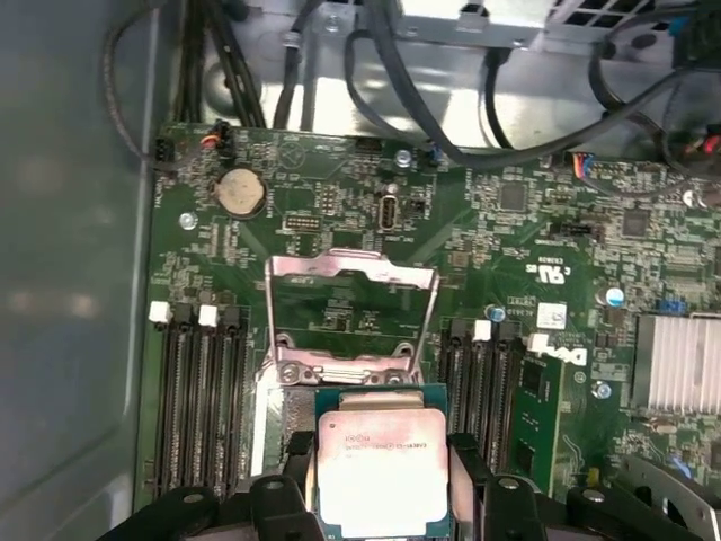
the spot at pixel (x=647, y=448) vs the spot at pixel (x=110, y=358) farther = spot at pixel (x=647, y=448)
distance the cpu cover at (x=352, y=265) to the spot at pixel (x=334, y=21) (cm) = 12
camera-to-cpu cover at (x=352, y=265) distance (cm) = 20
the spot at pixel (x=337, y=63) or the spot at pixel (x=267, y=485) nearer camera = spot at pixel (x=267, y=485)
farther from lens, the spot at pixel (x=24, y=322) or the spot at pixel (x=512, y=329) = spot at pixel (x=512, y=329)
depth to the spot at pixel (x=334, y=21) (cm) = 21
